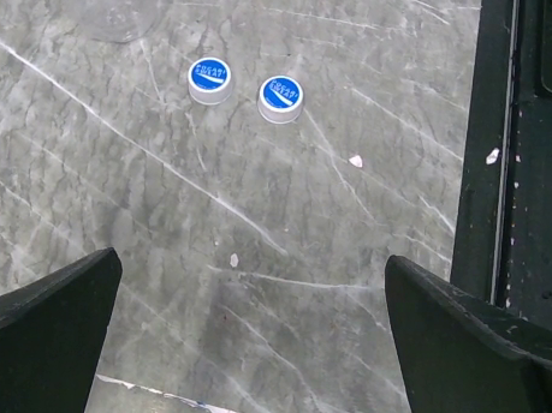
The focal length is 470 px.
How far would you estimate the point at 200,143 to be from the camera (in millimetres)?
316

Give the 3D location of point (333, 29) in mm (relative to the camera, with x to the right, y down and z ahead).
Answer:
(44, -134, 357)

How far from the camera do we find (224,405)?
260mm

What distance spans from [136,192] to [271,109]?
103 millimetres

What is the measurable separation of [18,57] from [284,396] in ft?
0.962

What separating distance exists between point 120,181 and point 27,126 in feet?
0.255

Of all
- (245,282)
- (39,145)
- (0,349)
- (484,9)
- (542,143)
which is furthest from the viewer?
(484,9)

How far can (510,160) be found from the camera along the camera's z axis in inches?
13.03

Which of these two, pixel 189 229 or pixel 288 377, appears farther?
pixel 189 229

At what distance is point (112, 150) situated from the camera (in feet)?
1.017

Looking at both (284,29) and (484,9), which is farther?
(484,9)

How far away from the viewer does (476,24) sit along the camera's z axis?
14.51 inches

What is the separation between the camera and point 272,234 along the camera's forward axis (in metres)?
0.296

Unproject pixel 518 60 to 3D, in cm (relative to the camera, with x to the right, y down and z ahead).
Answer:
(18.6, -11.2, 36.1)

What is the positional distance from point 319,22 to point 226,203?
0.163 metres

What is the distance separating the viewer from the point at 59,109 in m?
0.318

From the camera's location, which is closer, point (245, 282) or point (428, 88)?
point (245, 282)

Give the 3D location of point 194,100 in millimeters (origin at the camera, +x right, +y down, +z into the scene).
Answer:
(-57, -74, 328)

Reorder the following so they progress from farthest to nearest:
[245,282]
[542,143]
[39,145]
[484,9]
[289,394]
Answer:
[484,9], [542,143], [39,145], [245,282], [289,394]

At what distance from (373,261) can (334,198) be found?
0.154 ft

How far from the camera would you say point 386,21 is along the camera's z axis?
1.193 ft

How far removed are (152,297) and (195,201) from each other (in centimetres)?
6.6

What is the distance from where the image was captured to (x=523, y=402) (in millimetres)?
71
